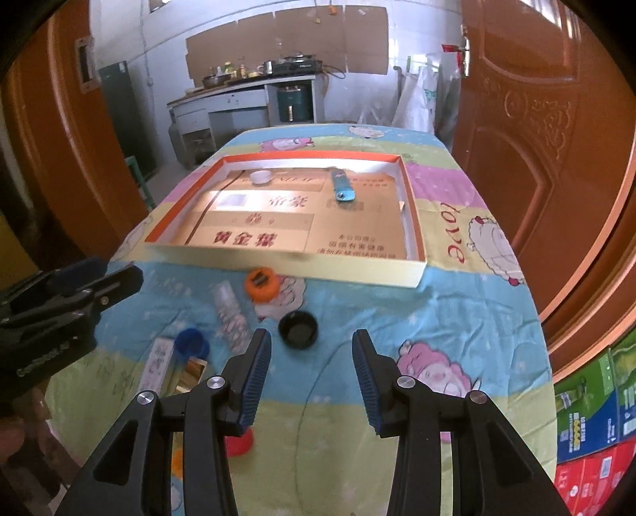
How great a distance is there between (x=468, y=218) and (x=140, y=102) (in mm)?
3078

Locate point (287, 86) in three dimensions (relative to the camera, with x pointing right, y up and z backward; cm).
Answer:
(-19.0, 131.9, -137.4)

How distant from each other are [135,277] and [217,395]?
0.113m

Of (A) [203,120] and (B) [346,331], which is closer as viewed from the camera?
(B) [346,331]

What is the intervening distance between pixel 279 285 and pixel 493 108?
848mm

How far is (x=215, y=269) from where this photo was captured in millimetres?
242

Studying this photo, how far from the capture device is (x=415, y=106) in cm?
105.2

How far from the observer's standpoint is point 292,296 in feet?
0.699

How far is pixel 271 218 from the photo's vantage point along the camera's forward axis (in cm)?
28.2

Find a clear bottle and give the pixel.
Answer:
(229,313)

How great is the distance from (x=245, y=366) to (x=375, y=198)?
0.267 meters

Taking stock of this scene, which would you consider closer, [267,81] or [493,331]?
[493,331]

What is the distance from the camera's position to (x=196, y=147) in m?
1.773

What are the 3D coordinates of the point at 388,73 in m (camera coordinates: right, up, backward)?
(0.598, 1.602, -1.424)

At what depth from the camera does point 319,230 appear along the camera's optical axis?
26.5 centimetres

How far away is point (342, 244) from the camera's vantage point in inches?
9.83

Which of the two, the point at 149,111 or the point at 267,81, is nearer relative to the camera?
the point at 267,81

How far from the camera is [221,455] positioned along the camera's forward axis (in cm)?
4.7
